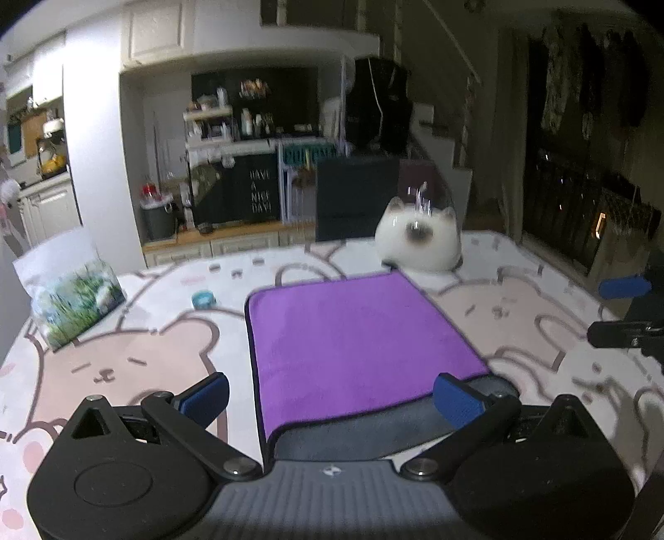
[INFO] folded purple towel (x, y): <356, 344>
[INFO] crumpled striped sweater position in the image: No crumpled striped sweater visible.
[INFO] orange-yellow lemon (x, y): Can't see any orange-yellow lemon.
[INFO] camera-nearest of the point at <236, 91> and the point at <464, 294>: The point at <464, 294>.
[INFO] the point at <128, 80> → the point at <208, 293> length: 202.4 cm.
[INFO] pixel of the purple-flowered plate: Not in frame.
